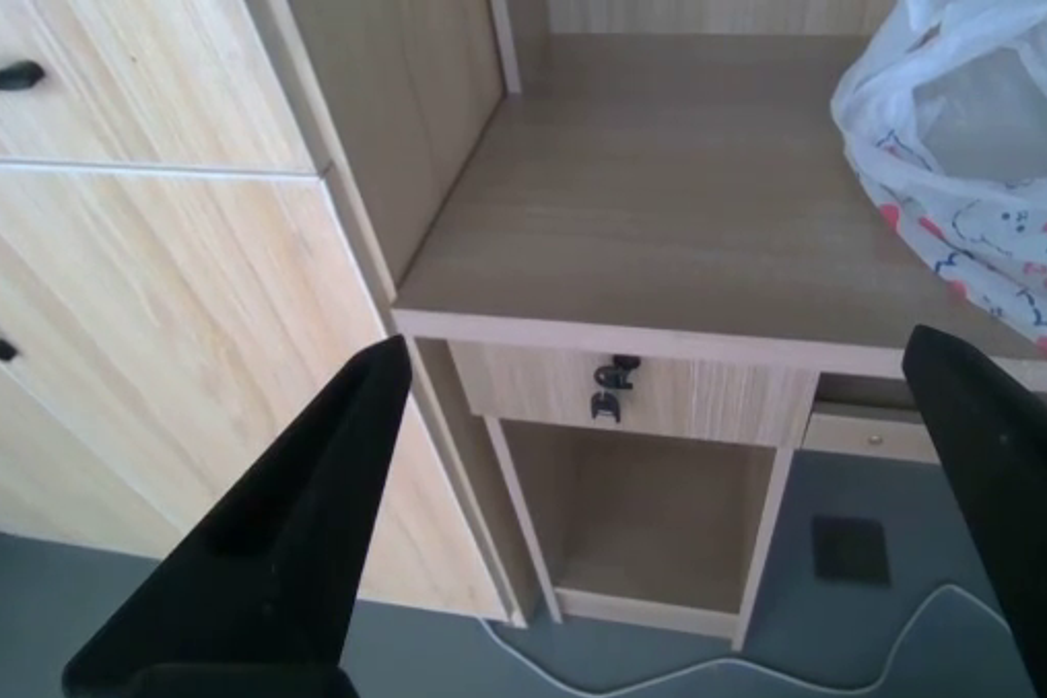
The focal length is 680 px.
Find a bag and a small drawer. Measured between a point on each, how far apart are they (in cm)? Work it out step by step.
Bag: at (1041, 116), depth ≈ 55.2 cm
Small drawer: at (703, 400), depth ≈ 54.2 cm
Gap across the image ≈ 36.4 cm
Depth gap = 55.2 - 54.2 = 1.0 cm
Straight-line distance = √(gap across the image² + depth gap²) = √(36.4² + 1.0²) = 36.4 cm
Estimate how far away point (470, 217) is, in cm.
56.6
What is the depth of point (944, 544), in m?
1.071
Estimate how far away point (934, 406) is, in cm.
11.9
